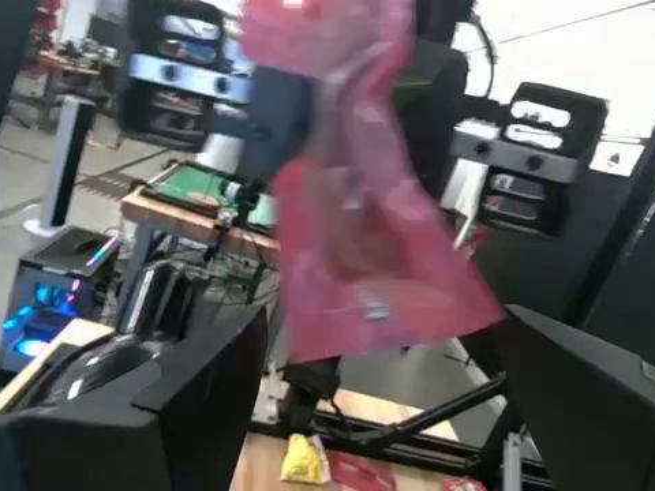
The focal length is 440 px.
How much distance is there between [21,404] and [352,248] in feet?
2.10

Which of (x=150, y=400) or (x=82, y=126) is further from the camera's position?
(x=82, y=126)

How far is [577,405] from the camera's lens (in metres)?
0.07

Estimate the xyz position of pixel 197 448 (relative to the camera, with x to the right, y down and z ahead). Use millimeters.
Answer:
(-20, 32, 69)

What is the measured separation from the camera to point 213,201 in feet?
6.34

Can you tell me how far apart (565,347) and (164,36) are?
174mm

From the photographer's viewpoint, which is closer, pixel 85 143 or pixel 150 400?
pixel 150 400

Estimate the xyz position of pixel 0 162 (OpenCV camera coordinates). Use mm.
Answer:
(-2832, -715, 3938)

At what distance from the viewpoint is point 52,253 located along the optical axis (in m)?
1.71

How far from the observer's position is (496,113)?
17.3cm

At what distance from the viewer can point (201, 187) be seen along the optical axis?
2.07 m

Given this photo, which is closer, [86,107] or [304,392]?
[304,392]

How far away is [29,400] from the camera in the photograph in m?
0.58

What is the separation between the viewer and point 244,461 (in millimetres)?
632

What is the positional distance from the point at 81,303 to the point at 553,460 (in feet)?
6.12

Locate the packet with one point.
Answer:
[366, 232]

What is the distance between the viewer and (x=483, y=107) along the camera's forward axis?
170 millimetres

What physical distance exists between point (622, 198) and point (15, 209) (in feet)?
12.11
